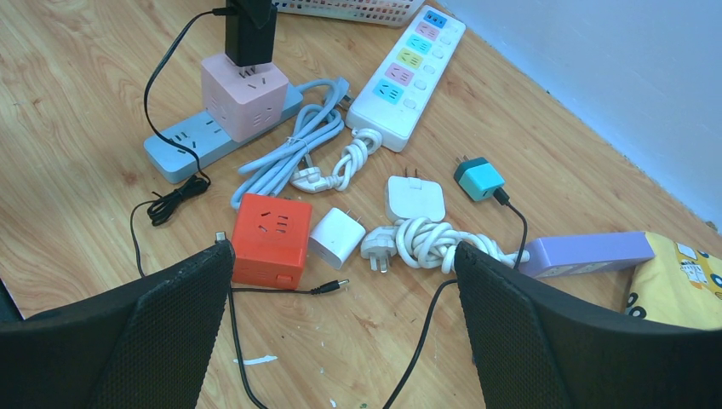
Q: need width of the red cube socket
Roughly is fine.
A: 6 cm
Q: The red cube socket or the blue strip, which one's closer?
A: the red cube socket
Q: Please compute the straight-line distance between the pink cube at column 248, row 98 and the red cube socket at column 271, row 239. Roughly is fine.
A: 13 cm
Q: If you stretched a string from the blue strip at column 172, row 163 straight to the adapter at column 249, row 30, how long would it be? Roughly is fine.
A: 14 cm
